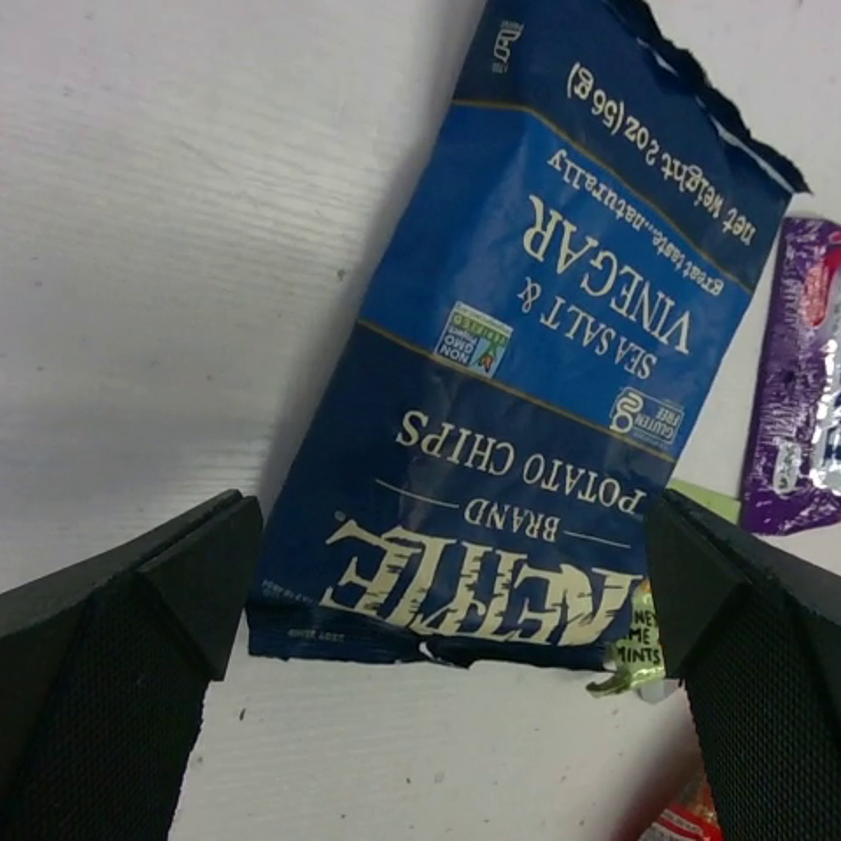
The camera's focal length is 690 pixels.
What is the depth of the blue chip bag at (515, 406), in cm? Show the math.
True size ≈ 19.9 cm
Edges: (415, 658), (662, 36)
Size in the image = √((662 − 415)² + (658 − 36)²) = 669 px
Depth = focal length × true size ÷ size in the image = 690 × 19.9 ÷ 669 = 20.5 cm
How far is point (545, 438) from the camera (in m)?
0.212
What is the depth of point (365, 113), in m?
0.187
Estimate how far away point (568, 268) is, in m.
0.195
